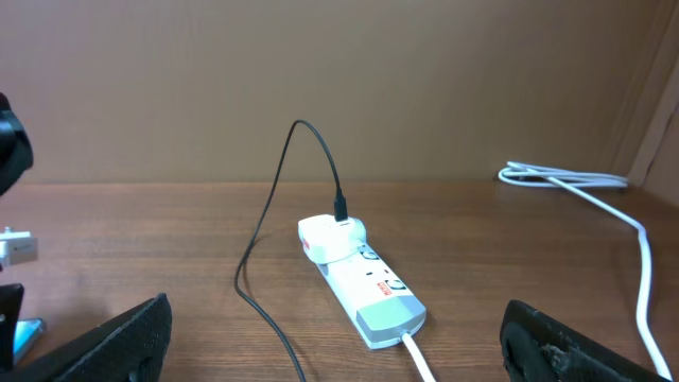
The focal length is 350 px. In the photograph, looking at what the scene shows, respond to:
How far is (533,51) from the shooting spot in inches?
22.13

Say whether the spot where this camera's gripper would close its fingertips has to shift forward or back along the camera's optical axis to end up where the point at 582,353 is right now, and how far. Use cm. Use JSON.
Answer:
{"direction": "back", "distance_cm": 3.0}

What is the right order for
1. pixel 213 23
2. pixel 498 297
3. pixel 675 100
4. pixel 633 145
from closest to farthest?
pixel 498 297, pixel 213 23, pixel 675 100, pixel 633 145

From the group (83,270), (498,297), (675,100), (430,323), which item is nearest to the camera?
(430,323)

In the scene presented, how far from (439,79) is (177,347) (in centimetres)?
53.2

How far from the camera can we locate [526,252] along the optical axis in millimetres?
442

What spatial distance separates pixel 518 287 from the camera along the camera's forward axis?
0.381 m

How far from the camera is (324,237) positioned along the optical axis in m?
0.371

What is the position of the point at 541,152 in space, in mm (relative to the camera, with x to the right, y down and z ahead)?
(384, -71, 639)

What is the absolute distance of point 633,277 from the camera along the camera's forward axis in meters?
0.397

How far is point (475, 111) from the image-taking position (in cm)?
60.5

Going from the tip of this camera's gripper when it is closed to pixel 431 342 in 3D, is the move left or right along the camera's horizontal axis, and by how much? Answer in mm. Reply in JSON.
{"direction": "right", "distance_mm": 87}

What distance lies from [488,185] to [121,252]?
59.4cm

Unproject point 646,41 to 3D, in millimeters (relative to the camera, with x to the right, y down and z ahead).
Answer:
(506, -242, 557)

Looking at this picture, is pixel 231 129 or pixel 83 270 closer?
pixel 83 270

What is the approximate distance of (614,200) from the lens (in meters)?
0.578

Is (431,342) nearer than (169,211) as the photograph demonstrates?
Yes

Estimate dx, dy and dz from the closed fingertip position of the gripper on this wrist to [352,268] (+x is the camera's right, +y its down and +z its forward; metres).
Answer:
(0.018, 0.050, 0.273)

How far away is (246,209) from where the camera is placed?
0.549 m

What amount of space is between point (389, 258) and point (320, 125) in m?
0.285

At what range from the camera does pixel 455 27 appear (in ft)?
1.786

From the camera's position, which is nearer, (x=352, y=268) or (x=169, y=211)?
(x=352, y=268)

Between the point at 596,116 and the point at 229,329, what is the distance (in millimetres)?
688

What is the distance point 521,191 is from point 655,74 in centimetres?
29.3

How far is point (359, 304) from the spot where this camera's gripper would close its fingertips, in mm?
243

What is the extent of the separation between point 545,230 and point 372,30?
1.306ft

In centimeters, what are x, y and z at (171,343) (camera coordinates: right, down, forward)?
(-15.1, 14.0, 31.3)
